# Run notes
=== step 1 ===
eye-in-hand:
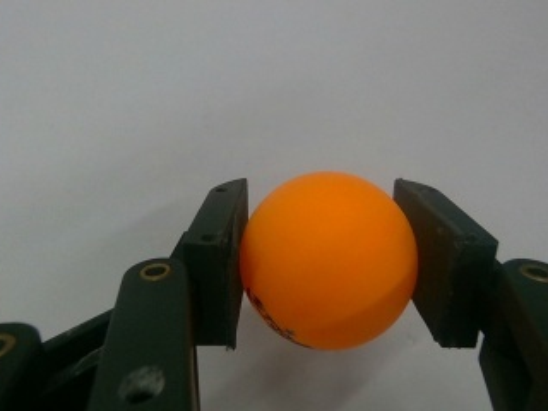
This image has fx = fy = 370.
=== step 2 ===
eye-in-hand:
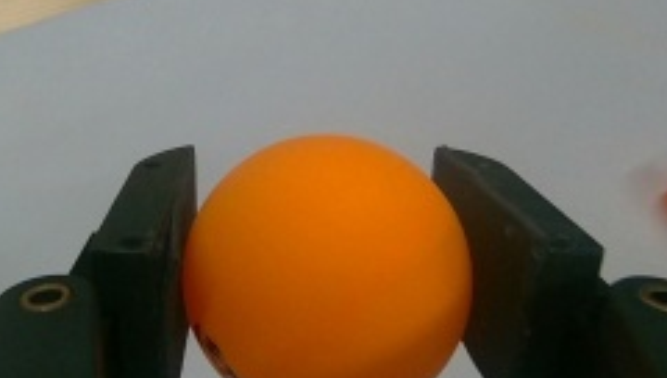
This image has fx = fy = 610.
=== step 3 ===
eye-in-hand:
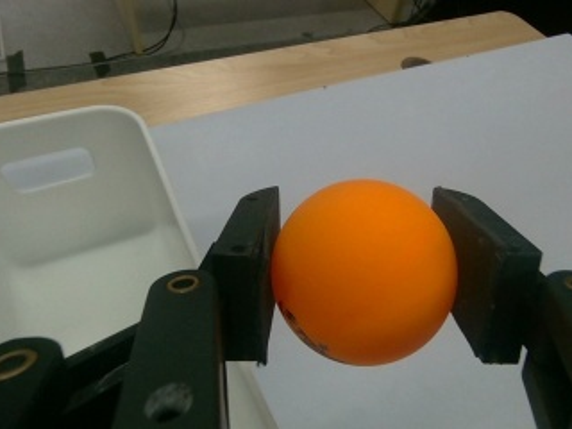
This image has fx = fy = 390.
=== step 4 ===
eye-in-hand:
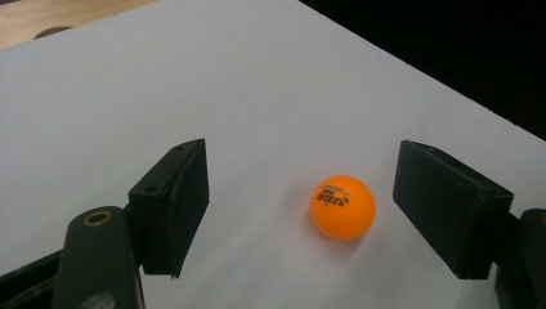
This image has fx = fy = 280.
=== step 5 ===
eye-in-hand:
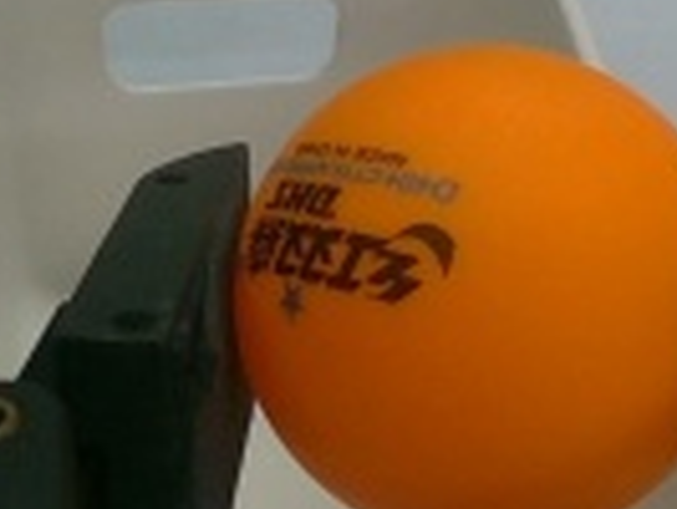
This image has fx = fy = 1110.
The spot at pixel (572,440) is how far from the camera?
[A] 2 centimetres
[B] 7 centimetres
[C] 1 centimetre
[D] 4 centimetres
[B]

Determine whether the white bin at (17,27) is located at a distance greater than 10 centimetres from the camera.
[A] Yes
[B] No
[A]

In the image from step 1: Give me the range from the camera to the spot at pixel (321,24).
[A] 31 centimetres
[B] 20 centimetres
[B]

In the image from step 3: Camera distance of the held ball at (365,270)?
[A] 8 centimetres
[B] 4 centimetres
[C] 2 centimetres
[A]

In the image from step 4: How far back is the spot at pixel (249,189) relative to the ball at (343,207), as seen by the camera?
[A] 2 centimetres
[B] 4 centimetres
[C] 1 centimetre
[B]

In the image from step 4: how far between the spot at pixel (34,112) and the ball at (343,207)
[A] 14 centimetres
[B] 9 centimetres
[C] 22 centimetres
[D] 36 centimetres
[C]

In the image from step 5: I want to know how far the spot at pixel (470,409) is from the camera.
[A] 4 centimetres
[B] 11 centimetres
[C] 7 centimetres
[C]

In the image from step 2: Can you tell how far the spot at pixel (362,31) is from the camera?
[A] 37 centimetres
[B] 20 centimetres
[A]

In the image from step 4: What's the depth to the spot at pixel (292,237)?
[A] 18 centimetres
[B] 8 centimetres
[A]

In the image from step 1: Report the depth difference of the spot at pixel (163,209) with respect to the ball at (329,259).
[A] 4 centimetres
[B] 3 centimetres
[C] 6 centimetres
[C]

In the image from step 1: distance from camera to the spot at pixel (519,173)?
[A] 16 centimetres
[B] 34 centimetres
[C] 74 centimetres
[A]

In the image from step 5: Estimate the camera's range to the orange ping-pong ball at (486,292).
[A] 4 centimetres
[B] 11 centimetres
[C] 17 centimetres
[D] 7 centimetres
[D]

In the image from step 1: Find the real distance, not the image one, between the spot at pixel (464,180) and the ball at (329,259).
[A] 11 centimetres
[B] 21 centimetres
[A]

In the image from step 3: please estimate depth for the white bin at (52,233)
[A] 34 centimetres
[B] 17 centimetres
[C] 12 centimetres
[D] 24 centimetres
[D]

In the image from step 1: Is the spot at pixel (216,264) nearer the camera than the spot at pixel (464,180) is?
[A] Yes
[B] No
[A]

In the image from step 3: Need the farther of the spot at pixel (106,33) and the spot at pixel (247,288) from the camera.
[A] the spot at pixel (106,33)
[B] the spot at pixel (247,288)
[A]

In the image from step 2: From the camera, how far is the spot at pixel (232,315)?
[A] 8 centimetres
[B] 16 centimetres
[A]

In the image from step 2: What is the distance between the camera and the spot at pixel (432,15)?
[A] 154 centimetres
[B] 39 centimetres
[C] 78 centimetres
[B]

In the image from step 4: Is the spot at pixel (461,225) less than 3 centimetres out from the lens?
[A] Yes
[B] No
[B]

